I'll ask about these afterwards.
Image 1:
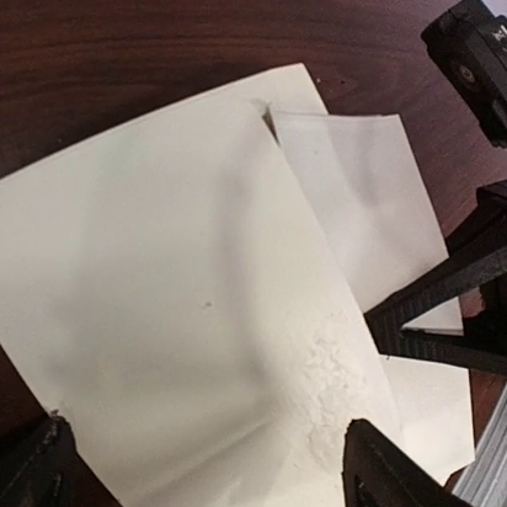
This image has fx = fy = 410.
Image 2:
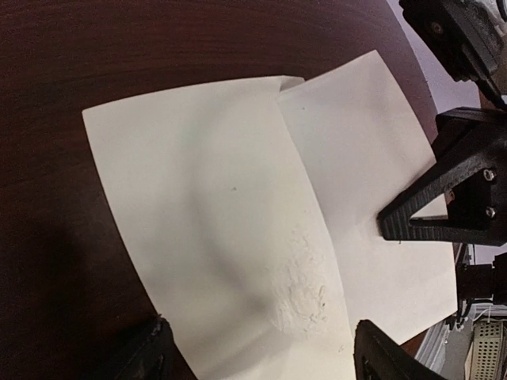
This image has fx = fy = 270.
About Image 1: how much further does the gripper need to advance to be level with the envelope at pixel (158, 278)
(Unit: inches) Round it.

1

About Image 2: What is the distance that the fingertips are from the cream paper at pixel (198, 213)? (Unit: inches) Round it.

2

